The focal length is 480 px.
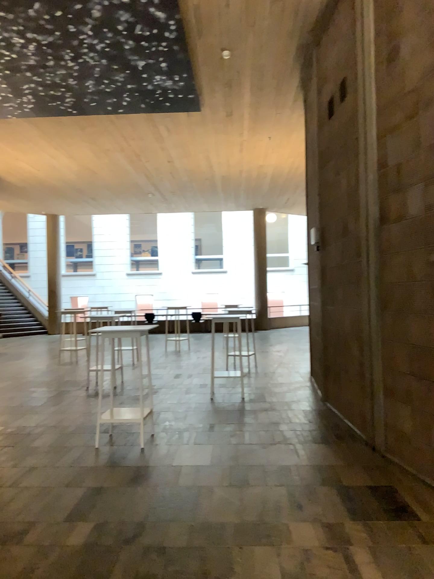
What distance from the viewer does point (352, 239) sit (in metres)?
4.96

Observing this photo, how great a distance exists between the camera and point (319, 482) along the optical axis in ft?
12.5

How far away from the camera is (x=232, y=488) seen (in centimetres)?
369

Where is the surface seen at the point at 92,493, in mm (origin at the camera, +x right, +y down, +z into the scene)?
(-953, 1562, 3686)

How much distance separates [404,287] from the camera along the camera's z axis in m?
3.93

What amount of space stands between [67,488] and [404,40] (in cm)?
446

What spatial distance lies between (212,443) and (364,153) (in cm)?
315

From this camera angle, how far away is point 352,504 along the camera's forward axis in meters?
3.41

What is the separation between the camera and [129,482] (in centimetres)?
388

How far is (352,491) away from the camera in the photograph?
365cm

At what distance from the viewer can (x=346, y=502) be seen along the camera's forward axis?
3.45 m

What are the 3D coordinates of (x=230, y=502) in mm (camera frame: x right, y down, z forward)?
(91, 1532, 3463)

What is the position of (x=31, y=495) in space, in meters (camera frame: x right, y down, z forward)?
(-1.41, 1.57, 3.67)

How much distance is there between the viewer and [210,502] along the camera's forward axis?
3.47 meters
